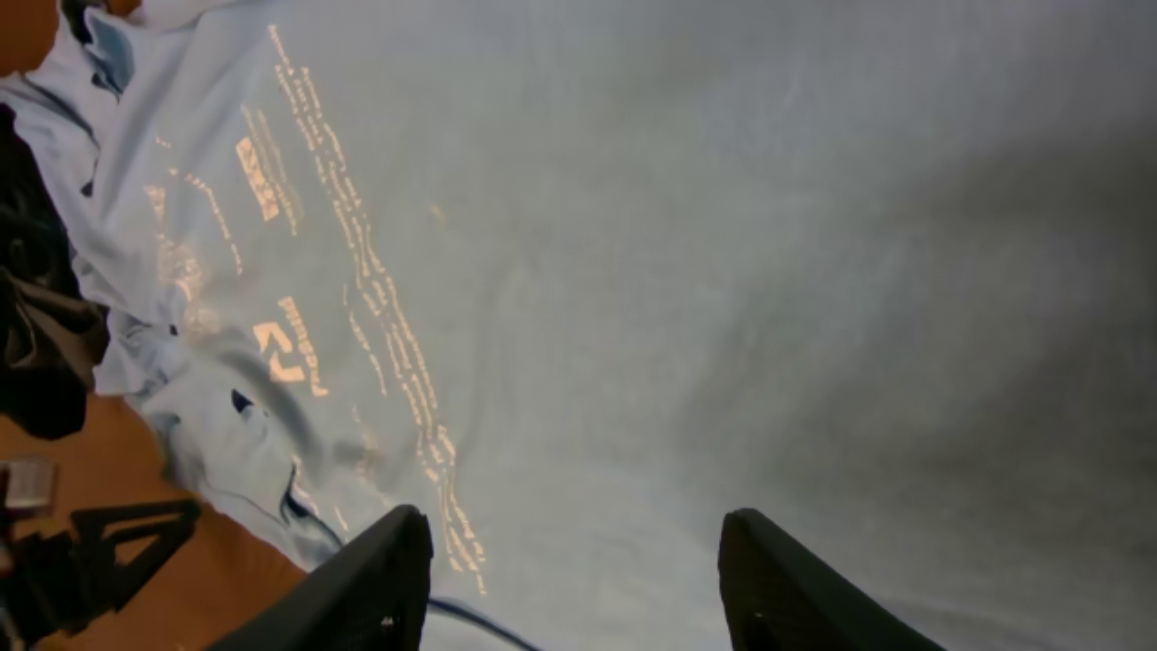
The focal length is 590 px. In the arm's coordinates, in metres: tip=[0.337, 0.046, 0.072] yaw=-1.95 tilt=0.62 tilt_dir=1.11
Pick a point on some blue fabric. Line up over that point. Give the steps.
Blue fabric: at (725, 272)
Where the gripper would land: (752, 362)
Offset right in the picture ≈ -0.010 m
Offset up in the picture ≈ 0.023 m
Picture right, in the arm's axes = (cos(yaw), sin(yaw)) = (cos(-1.95), sin(-1.95)) = (-0.370, -0.929)
Picture up, in the arm's axes = (-sin(yaw), cos(yaw)) = (0.929, -0.370)
Move = offset right × picture right + offset up × picture up = -0.010 × (-0.370, -0.929) + 0.023 × (0.929, -0.370) = (0.025, 0.001) m
Goal = tip + move = (0.337, 0.046) + (0.025, 0.001) = (0.362, 0.047) m
Distance to move = √(0.025² + 0.001²) = 0.025 m
Lined up before the move (within 0.02 m)? 0.025 ≥ 0.02, so no
